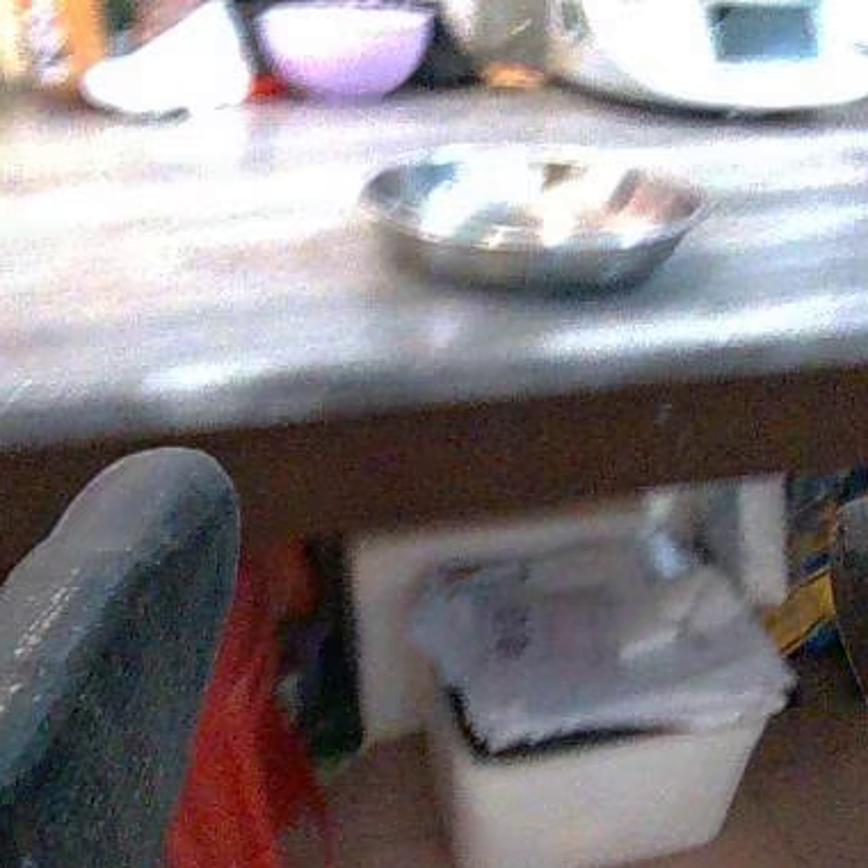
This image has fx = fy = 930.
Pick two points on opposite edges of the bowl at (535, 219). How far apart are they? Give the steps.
True span ≈ 13.9 cm
Edge pixels: (363, 207), (687, 231)
Apparent span = √((687 − 363)² + (231 − 207)²) = 325 px
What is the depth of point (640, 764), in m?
0.882
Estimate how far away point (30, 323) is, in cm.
37.1
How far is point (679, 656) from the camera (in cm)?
86.6
